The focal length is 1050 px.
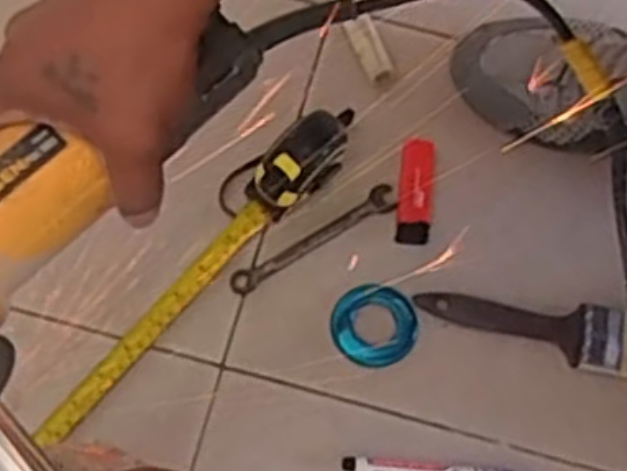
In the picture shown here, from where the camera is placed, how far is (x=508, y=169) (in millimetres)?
788

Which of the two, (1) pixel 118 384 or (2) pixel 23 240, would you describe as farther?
(1) pixel 118 384

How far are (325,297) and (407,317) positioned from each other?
60mm

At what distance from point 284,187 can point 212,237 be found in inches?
3.27

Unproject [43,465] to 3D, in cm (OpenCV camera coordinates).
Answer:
(-13.3, 11.3, 50.6)

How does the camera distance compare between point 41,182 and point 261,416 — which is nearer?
point 41,182

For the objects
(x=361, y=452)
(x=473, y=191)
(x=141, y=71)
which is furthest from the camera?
(x=473, y=191)

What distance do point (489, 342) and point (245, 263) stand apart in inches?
7.13

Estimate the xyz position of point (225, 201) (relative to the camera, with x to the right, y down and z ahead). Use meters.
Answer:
(-0.063, -0.025, 0.755)

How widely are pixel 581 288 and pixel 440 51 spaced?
207mm

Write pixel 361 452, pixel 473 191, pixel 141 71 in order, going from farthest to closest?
pixel 473 191 → pixel 361 452 → pixel 141 71

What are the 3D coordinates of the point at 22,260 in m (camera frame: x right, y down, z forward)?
(-0.133, 0.011, 0.475)

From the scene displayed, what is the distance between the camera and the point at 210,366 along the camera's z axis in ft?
2.361

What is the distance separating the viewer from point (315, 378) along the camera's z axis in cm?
72.2

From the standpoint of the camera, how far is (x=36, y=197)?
47.0 cm

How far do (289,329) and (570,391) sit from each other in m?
0.199

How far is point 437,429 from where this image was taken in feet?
2.323

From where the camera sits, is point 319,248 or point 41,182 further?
point 319,248

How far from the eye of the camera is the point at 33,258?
1.575 feet

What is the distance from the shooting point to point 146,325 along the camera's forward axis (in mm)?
716

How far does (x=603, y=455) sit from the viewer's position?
2.299ft

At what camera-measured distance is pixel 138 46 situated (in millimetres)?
439

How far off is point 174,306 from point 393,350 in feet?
0.510
